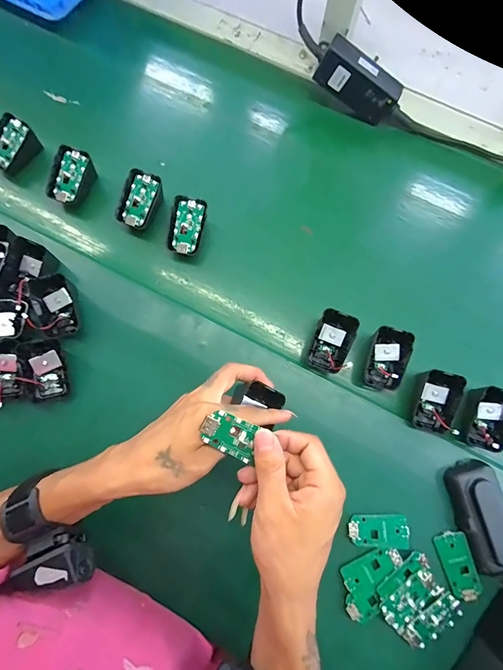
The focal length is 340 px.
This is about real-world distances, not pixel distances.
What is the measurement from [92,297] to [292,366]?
0.256 meters

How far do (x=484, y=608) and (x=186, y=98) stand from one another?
0.737 m

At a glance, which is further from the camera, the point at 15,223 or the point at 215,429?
the point at 15,223

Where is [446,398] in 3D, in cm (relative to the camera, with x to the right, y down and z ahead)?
(22.5, 7.4, 38.8)

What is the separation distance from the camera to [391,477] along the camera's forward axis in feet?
1.235

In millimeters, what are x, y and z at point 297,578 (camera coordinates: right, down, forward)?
(33, 172, 238)

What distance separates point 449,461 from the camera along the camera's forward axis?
1.252 feet

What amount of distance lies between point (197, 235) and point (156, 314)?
110 millimetres

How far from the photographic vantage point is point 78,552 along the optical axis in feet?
0.888

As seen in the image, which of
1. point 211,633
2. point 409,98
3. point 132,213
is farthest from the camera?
point 409,98

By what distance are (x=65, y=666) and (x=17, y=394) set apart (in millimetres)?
258

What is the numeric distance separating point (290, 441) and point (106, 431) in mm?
225

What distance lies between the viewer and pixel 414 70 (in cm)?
54.9

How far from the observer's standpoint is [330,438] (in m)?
0.395

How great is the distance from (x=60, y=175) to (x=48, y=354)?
232 mm

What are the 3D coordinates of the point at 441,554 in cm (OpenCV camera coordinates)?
(20.2, 23.4, 35.9)

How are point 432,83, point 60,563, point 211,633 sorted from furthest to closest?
1. point 432,83
2. point 211,633
3. point 60,563

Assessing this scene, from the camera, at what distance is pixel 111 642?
10.12 inches

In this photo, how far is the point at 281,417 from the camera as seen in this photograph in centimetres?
30.4

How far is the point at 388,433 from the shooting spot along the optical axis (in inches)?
15.15

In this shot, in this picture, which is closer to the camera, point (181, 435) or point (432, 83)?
point (181, 435)

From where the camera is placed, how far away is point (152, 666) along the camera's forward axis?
0.259 metres
